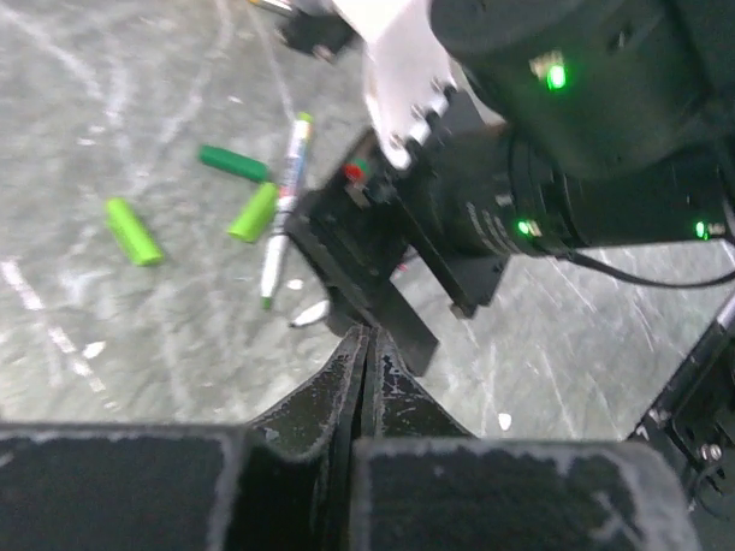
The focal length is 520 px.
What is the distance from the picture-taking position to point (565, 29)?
0.341 ft

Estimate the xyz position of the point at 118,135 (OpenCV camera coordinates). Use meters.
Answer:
(-0.147, -0.083, 0.314)

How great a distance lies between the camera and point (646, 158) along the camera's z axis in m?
0.13

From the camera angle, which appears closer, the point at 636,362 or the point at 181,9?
the point at 181,9

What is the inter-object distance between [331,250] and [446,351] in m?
0.16

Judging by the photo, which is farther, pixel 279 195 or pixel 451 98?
pixel 279 195

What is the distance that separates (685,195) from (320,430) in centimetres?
13.5

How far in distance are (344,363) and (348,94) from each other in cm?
30.5

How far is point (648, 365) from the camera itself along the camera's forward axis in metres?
0.38

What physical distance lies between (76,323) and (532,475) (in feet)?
0.96

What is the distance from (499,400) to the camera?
33.6cm

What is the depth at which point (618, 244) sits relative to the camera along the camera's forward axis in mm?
178

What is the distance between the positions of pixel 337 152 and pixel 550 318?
19.1cm

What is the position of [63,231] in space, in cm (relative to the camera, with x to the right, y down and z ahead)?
(-16.4, -2.4, 28.8)

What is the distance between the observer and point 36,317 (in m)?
0.27

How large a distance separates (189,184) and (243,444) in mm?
306

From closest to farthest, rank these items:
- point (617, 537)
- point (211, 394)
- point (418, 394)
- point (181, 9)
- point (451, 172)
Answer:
1. point (617, 537)
2. point (418, 394)
3. point (451, 172)
4. point (211, 394)
5. point (181, 9)

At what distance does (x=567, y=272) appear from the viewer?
15.21 inches

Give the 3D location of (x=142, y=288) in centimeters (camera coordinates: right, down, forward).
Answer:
(-12.3, 0.7, 29.1)

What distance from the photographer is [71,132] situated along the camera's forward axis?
306mm

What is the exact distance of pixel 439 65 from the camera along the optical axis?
21.7cm

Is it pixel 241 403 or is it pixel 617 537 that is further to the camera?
pixel 241 403

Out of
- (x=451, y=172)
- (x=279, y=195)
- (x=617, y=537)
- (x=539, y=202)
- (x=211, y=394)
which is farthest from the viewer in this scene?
(x=279, y=195)
